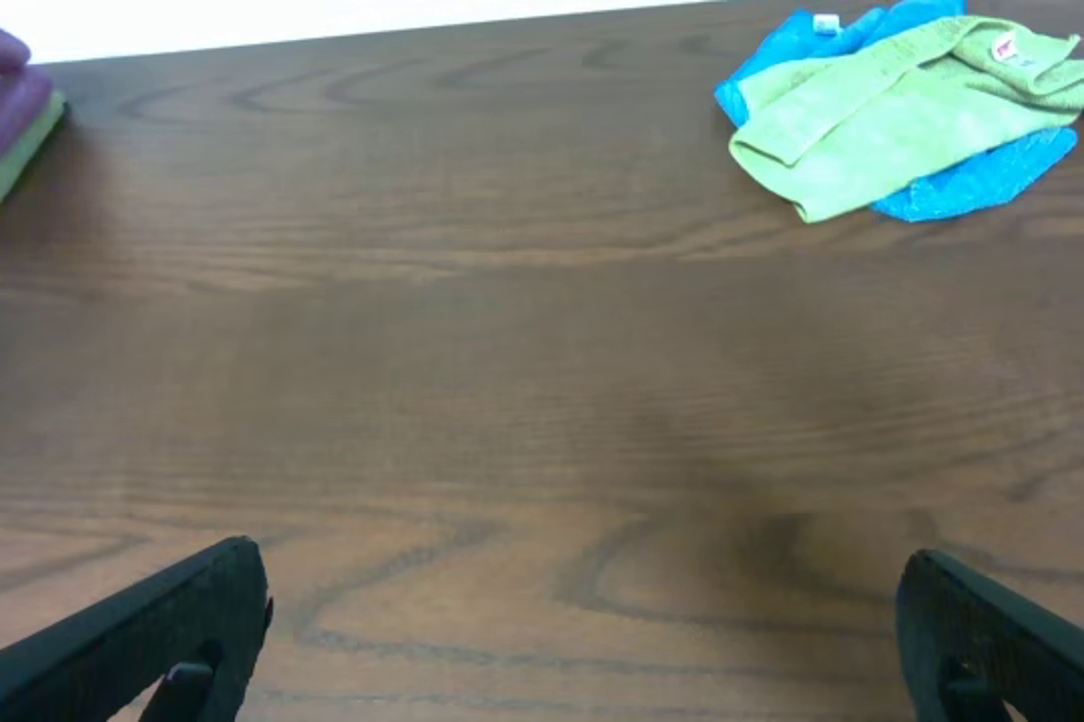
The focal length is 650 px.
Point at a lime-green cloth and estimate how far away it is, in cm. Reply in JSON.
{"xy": [884, 113], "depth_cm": 46.5}
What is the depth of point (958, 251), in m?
0.416
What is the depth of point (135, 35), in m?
0.670
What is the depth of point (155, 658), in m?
0.072
